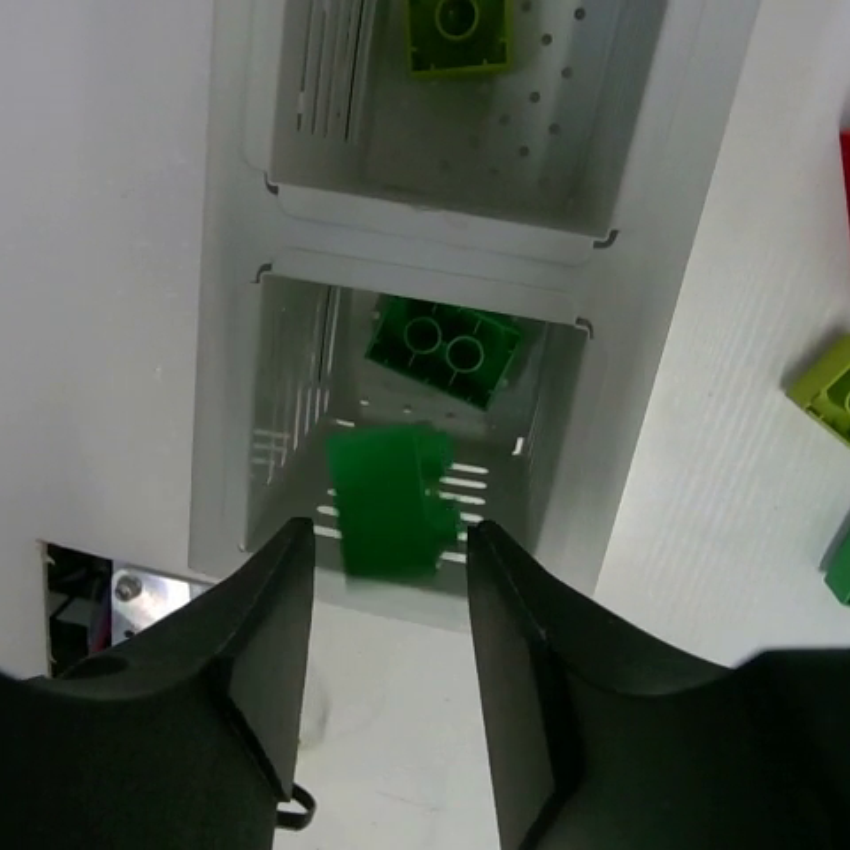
So, the lime brick at (455, 29) or the dark green brick at (390, 502), which would you say is farther from the gripper's fingertips?
Answer:
The lime brick
Judging by the picture, is the white box at (656, 355) right of the gripper or left of it?
Answer:
Right
is the lime brick at (455, 29) down or up from the white box at (656, 355) in the frame
Answer:
Up
